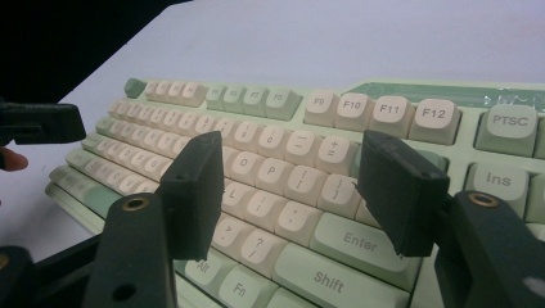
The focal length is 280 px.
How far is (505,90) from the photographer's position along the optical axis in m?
0.123

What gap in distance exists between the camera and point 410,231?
0.245 feet

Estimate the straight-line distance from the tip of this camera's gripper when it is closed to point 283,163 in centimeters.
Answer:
3.4

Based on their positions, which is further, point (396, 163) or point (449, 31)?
point (449, 31)

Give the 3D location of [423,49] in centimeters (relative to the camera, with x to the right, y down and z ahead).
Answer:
(11.2, -7.8, 20.6)

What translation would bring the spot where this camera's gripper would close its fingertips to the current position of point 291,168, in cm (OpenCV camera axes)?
(0.1, 0.1, 3.1)

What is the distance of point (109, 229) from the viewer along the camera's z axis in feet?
0.197

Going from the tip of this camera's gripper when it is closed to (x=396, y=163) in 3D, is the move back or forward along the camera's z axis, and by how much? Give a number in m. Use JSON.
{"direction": "back", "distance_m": 0.033}

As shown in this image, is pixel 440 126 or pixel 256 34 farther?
pixel 256 34

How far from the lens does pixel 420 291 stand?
0.096 metres

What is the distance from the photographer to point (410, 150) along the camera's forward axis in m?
0.085

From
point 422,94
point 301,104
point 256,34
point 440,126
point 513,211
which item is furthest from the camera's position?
point 256,34

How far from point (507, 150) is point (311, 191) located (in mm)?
79

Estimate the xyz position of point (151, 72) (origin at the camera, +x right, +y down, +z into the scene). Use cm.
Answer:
(-16.2, -10.9, 37.3)

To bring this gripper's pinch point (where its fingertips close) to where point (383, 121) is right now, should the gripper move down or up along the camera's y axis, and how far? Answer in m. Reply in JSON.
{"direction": "up", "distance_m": 0.022}

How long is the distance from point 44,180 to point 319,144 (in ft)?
1.009

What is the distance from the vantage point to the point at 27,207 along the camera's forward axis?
10.76 inches

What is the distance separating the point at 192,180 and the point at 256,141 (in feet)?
0.311

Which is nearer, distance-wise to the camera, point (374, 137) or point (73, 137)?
point (374, 137)

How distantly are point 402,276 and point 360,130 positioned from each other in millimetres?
71

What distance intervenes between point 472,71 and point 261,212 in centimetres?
16.2

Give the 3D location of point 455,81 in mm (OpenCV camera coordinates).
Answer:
(92, -36, 138)

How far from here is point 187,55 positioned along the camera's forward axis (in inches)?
14.28

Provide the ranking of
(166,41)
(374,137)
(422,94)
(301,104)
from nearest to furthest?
(374,137) < (422,94) < (301,104) < (166,41)

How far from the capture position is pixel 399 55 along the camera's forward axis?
0.212 meters

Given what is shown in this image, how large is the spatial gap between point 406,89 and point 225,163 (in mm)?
107

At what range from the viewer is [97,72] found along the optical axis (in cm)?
45.6
